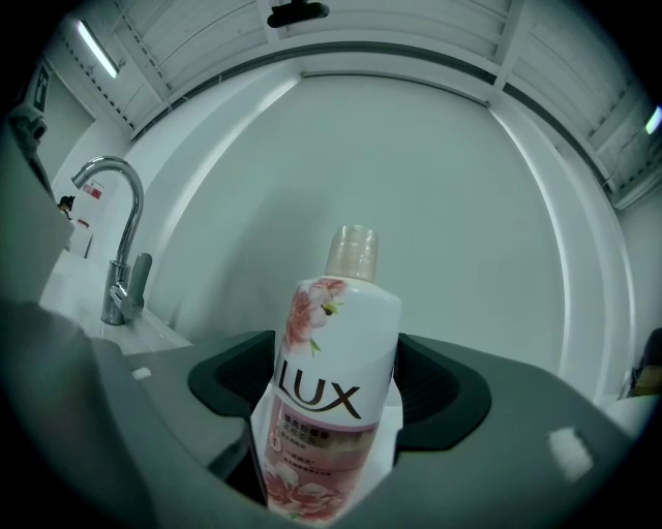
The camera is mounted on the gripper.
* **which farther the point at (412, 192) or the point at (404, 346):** the point at (412, 192)
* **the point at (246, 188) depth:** 41.3 centimeters
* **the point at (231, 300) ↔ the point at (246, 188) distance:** 32.3 centimeters
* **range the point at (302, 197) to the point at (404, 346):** 38.8 centimeters
